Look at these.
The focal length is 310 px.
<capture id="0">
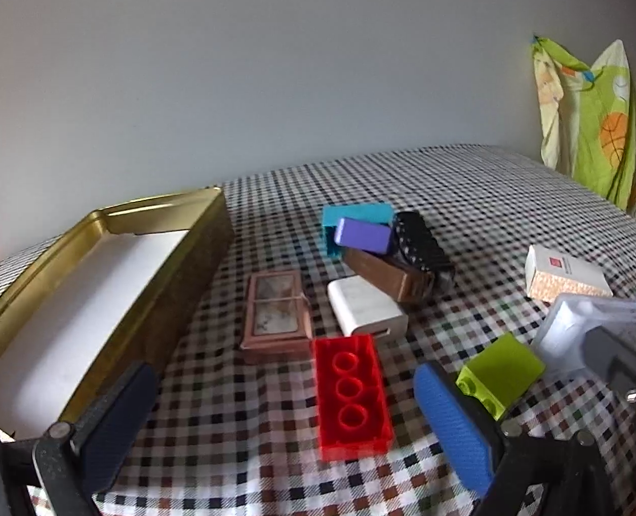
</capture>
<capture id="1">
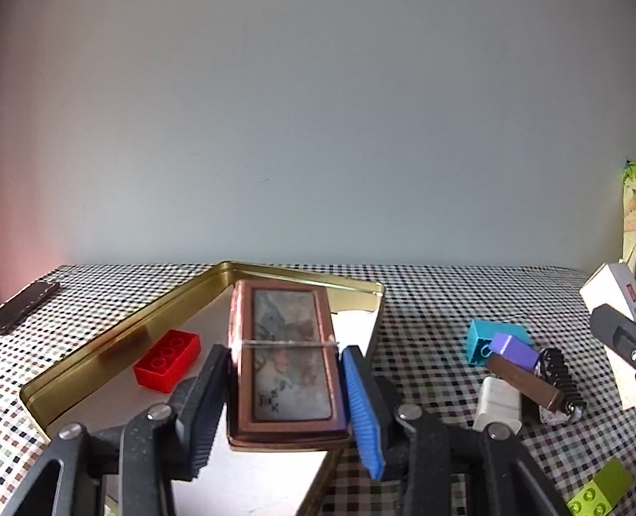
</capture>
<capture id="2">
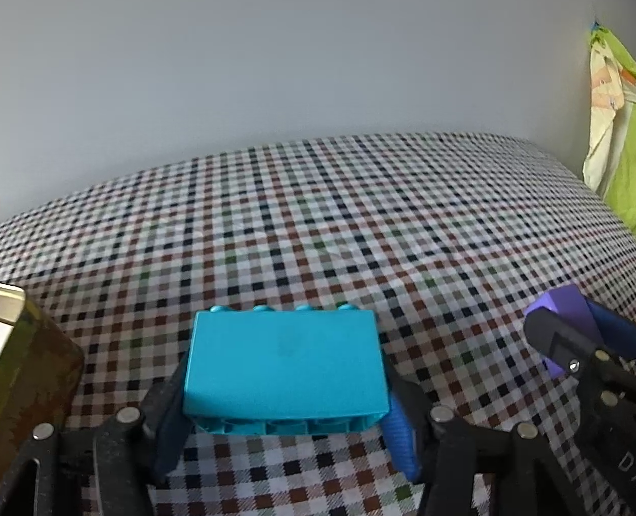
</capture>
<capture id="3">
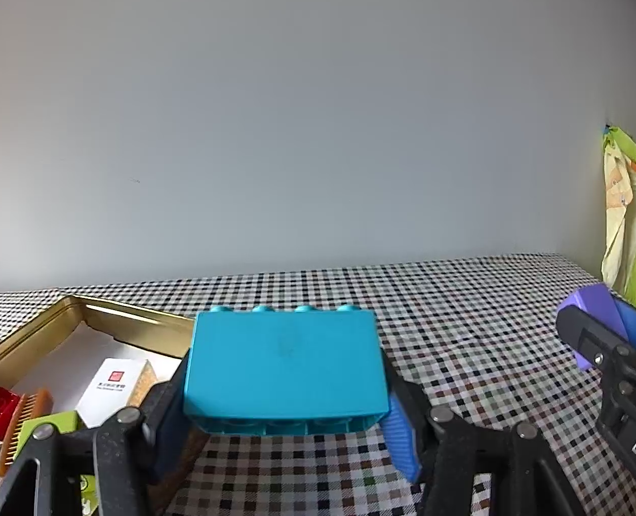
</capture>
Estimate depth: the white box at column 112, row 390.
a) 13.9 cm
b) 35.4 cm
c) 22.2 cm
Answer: a
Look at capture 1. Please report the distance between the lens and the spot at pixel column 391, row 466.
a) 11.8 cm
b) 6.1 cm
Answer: b
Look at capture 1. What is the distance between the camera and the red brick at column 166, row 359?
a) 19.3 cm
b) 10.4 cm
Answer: a
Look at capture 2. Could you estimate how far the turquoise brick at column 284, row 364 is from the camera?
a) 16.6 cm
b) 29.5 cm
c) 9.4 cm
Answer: c
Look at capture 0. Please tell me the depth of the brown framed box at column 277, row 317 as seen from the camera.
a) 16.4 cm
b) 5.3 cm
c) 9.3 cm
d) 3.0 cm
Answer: a
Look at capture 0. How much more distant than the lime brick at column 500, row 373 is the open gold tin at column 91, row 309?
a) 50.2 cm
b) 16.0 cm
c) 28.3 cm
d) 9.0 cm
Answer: d
